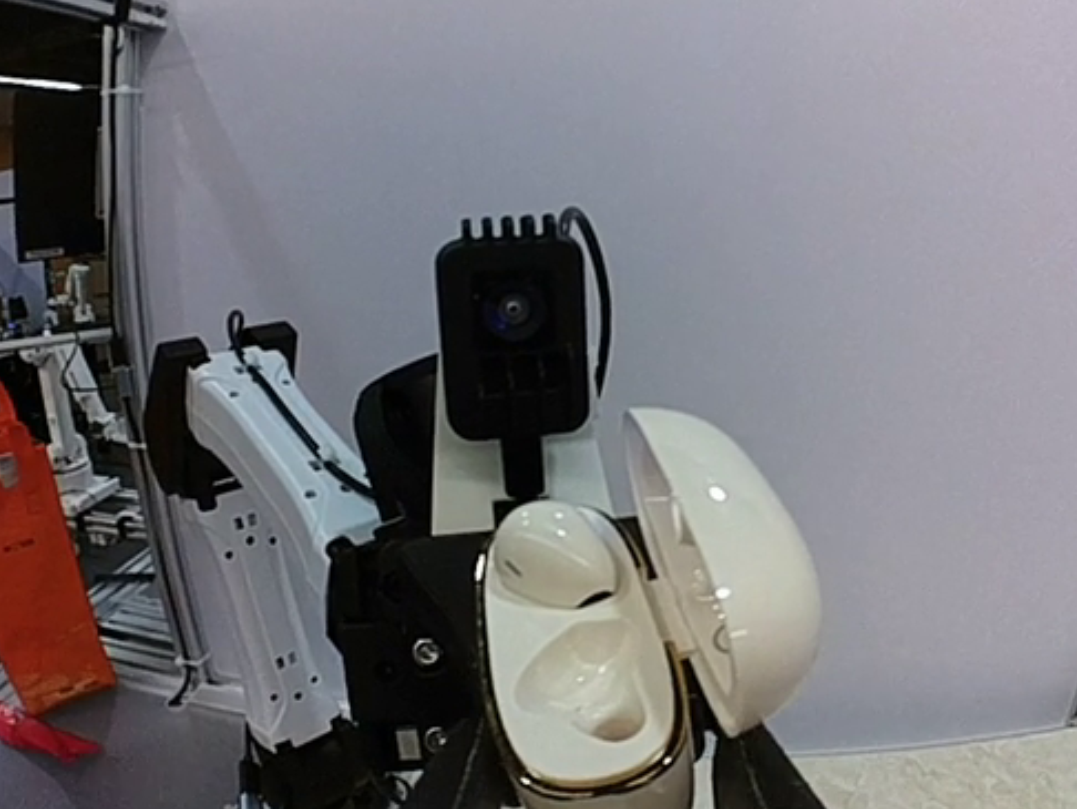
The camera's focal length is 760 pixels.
From the camera's view, the space between the lid and the white earbud near [552, 553] lies on which side of the white earbud near [552, 553], right or left?
Right.
If the picture were gradually cropped from its right side, which of the lid or the white earbud near [552, 553] would survive longer?
The white earbud.
